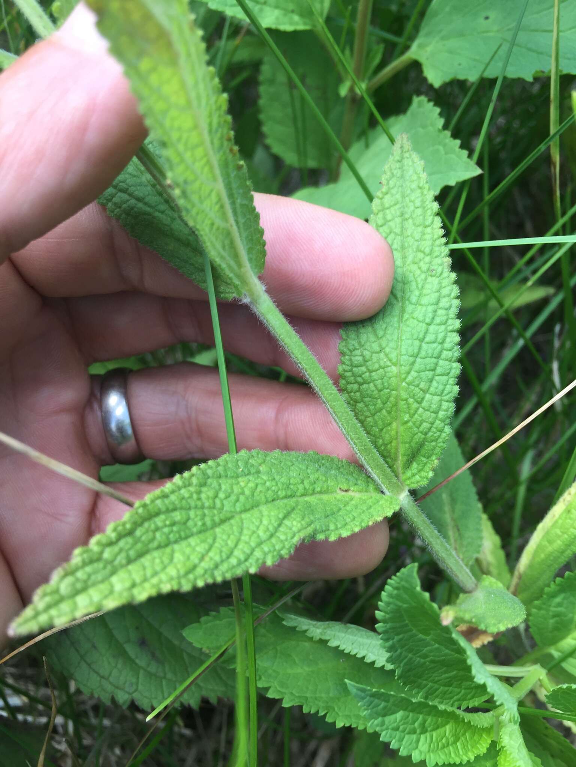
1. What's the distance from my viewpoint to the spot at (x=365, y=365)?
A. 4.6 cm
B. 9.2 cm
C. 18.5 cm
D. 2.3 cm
C. 18.5 cm
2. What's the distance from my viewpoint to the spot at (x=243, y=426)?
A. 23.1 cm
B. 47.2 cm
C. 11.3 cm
A. 23.1 cm
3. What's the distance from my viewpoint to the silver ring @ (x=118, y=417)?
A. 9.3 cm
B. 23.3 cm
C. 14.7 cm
B. 23.3 cm
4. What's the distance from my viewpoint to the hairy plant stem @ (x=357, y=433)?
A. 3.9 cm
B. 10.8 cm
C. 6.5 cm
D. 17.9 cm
D. 17.9 cm
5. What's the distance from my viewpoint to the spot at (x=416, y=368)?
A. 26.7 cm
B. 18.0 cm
B. 18.0 cm
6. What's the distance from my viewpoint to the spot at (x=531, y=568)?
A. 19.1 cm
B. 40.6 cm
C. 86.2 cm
A. 19.1 cm
